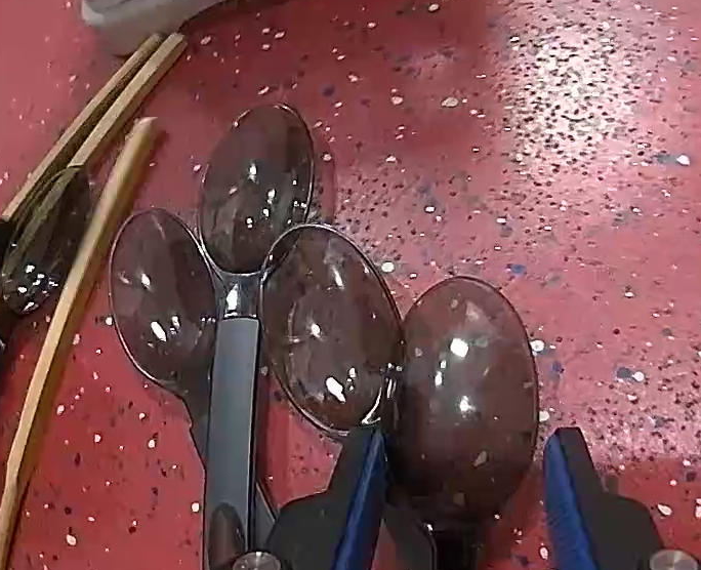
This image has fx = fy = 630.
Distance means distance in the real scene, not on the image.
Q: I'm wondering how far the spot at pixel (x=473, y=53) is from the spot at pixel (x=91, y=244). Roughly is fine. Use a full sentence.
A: Going straight from the spot at pixel (x=91, y=244) to the spot at pixel (x=473, y=53) covers 126 mm.
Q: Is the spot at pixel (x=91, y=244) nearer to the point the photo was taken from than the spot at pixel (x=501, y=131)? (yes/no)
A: No.
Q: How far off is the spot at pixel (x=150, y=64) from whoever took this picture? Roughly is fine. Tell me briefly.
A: The spot at pixel (x=150, y=64) sits 206 mm from the camera.
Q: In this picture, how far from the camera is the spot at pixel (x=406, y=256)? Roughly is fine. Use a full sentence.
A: The camera is separated from the spot at pixel (x=406, y=256) by 151 mm.
